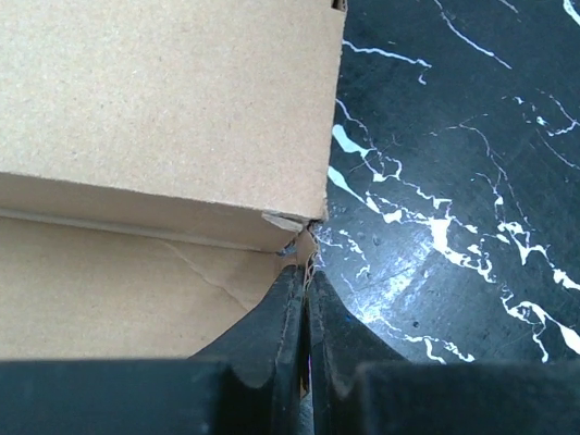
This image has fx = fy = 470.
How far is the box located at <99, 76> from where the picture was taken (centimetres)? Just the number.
12.7

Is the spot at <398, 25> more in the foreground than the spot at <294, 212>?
no

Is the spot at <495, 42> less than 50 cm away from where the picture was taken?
yes

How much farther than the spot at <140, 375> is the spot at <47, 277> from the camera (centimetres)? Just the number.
13.8

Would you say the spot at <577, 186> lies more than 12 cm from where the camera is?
yes

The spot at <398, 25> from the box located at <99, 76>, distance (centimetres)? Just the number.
13.4

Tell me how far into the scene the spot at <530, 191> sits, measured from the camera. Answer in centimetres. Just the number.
19.9

